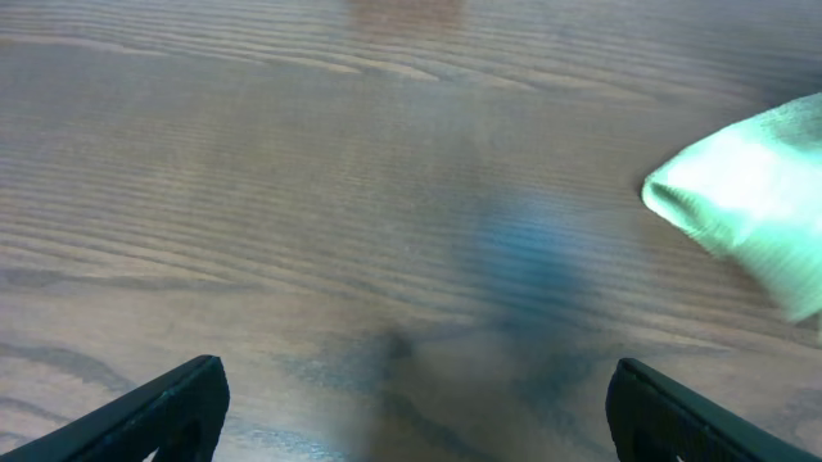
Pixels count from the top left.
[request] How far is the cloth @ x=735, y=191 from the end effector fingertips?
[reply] 25.3 centimetres, roughly.
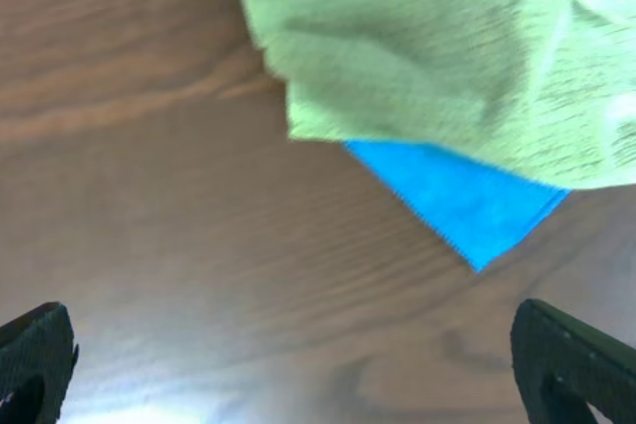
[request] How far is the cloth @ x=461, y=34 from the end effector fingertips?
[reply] 23.3 centimetres, roughly.
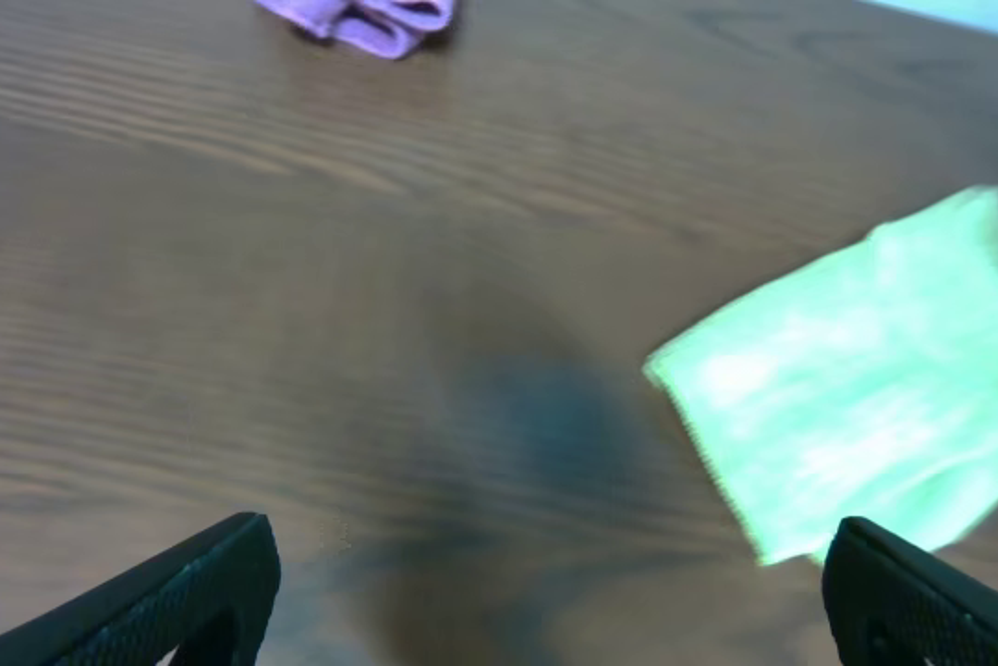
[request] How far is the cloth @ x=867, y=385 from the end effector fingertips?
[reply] 28.0 centimetres, roughly.
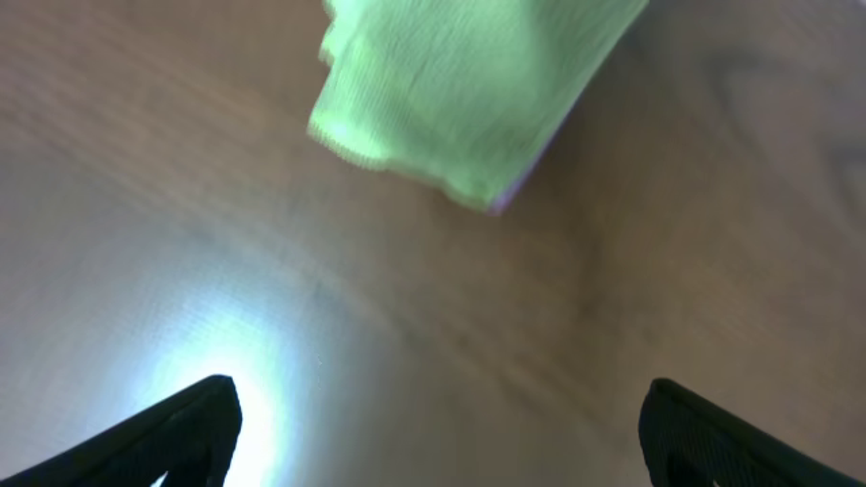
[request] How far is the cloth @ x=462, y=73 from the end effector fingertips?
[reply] 15.4 centimetres, roughly.
